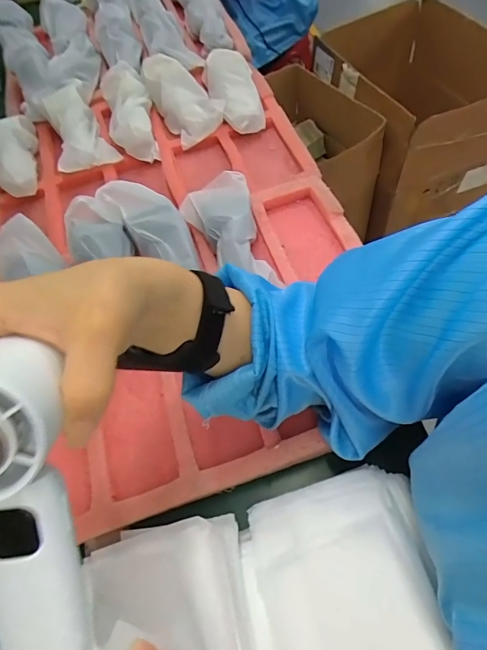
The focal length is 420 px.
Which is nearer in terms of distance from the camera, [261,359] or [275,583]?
[261,359]

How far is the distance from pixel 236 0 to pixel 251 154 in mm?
702

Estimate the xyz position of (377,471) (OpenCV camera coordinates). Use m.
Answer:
(0.118, 0.128, 0.371)

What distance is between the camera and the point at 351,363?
0.877ft

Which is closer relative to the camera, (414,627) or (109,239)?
(414,627)

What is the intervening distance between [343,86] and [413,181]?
0.307 meters

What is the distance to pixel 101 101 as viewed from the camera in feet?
2.263

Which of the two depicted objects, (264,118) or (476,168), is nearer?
(264,118)

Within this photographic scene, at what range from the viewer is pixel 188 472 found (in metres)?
0.386

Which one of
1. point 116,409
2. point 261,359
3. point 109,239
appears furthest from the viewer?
point 109,239

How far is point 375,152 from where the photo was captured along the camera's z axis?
1.047 metres

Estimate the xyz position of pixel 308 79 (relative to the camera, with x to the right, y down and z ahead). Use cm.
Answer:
(16.5, -62.8, 108.3)

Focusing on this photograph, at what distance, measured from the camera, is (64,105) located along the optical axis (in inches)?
24.52

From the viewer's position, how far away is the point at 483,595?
22.9 centimetres

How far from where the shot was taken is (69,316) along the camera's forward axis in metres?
0.197

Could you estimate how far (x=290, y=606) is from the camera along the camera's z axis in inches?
12.91

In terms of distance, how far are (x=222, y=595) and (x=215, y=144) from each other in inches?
22.39

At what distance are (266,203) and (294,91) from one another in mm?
753

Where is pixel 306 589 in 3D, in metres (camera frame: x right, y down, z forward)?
(0.050, 0.207, 0.331)

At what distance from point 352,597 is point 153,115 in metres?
0.670

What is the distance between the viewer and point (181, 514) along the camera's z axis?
0.388 m

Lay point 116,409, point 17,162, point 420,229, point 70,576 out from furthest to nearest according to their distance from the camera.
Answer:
point 17,162, point 116,409, point 420,229, point 70,576

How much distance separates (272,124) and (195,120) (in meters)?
0.117
